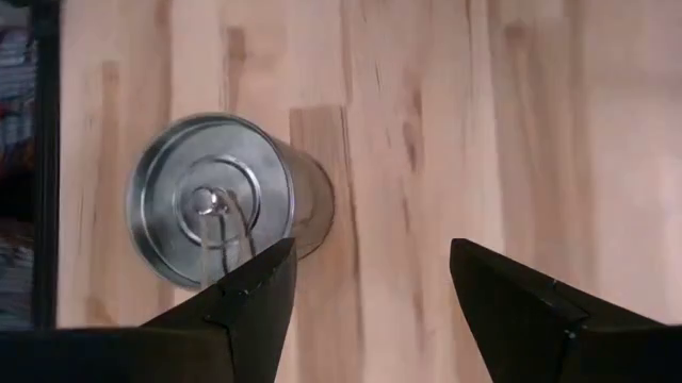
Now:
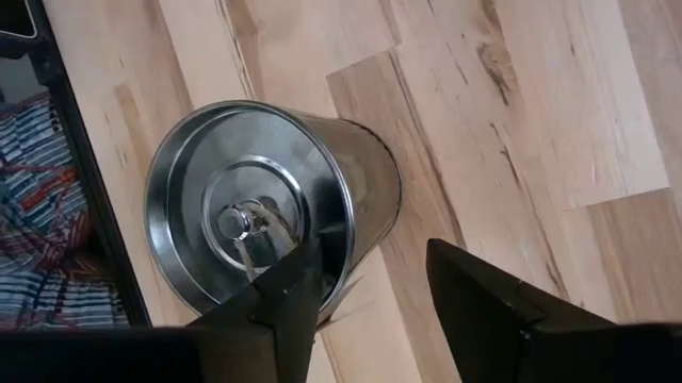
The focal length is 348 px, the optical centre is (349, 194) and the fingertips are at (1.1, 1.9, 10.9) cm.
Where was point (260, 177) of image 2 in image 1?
[231, 174]
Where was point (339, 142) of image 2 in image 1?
[298, 166]
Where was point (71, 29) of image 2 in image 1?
[81, 4]
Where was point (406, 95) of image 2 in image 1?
[345, 141]
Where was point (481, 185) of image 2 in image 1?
[382, 223]
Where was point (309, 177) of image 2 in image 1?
[268, 183]
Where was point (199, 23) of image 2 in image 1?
[200, 39]
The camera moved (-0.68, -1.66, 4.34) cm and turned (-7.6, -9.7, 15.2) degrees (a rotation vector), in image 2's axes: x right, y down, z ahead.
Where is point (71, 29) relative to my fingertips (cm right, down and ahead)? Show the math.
Same point in image 1: (81, 4)
Lens distortion: small
Without the rotation = (81, 4) rotated by (7.6, 9.7, -15.2) degrees = (109, 35)
Shift in x = 109 - 71 = 38 px
Pixels from centre = 109 - 349 = -240 px
Depth = (focal length * move right - pixels from centre * move ahead) / shift = (348 * (-0.68) - (-240) * 4.34) / 38 = (-236.64 - (-1041.6)) / 38 = 804.96 / 38 = 21.2 cm
Right of the camera: about -17.2 cm
Down from the camera: about -10.2 cm
Offset = (right, down, depth) - fingertips = (-17.2, -10.2, 21.2) - (1.1, 1.9, 10.9) = (-18.3, -12.1, 10.3) cm
Between the fingers? no
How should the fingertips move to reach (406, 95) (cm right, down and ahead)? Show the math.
Same point in image 1: (345, 141)
Lens distortion: small
Without the rotation = (345, 141) rotated by (7.6, 9.7, -15.2) degrees = (384, 87)
Shift in x = 384 - 406 = -22 px
Pixels from centre = 384 - 349 = 35 px
Depth = (focal length * move right - pixels from centre * move ahead) / shift = (348 * (-0.68) - 35 * 4.34) / (-22) = (-236.64 - 151.9) / (-22) = -388.54 / (-22) = 17.7 cm
Right of the camera = (x - centre x) * depth / focal length = (406 - 349) * 17.7 / 348 = 2.9 cm
Down from the camera = (y - centre y) * depth / focal length = (95 - 194) * 17.7 / 348 = -5.0 cm
Offset = (right, down, depth) - fingertips = (2.9, -5.0, 17.7) - (1.1, 1.9, 10.9) = (1.8, -6.9, 6.8) cm
Between the fingers? no
